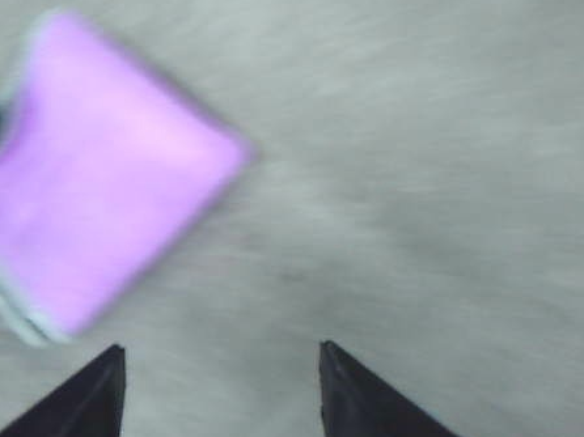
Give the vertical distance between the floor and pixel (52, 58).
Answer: 2.9 cm
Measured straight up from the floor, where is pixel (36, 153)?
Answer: 1.5 cm
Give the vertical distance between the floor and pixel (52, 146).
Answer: 1.6 cm
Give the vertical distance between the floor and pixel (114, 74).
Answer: 3.0 cm
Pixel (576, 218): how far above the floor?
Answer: 0.0 cm
